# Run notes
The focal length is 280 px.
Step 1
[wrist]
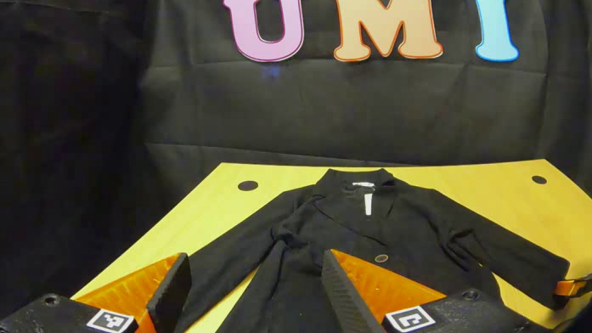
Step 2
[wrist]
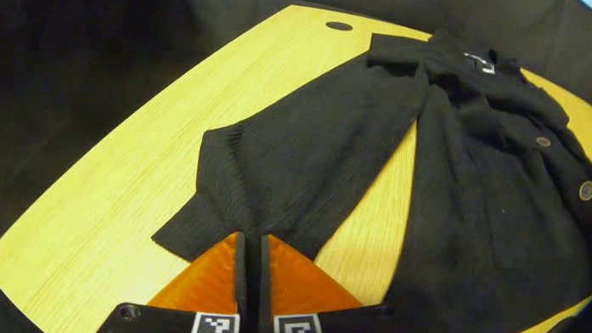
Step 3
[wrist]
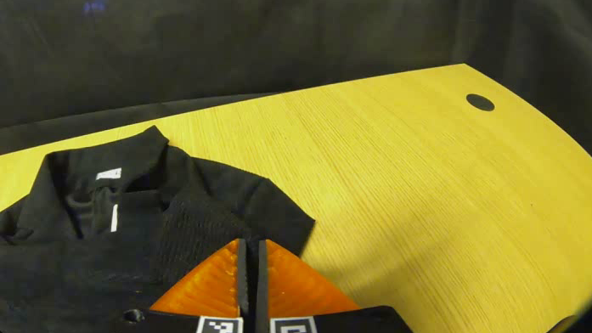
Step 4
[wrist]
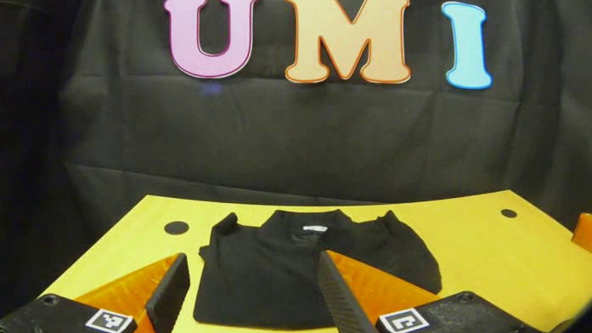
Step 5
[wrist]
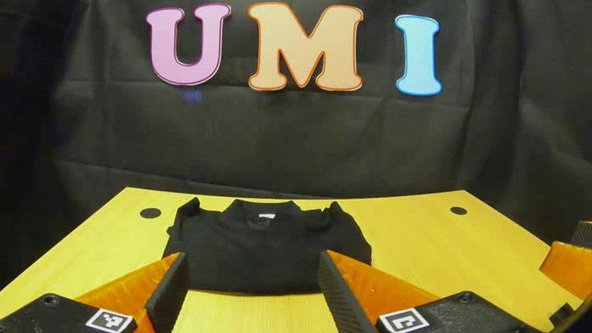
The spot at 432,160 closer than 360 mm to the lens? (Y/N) N.
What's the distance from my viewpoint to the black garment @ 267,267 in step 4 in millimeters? 390 mm.
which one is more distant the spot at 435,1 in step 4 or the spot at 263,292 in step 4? The spot at 435,1 in step 4.
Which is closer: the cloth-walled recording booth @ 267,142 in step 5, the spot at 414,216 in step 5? The spot at 414,216 in step 5.
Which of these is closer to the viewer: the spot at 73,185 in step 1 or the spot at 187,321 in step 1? The spot at 187,321 in step 1.
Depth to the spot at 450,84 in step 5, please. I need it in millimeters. 669 mm.
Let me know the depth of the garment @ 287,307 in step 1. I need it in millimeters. 317 mm.
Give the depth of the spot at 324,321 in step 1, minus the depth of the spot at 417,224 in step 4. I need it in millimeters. -225 mm.
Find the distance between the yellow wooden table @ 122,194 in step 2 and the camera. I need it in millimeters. 151 mm.
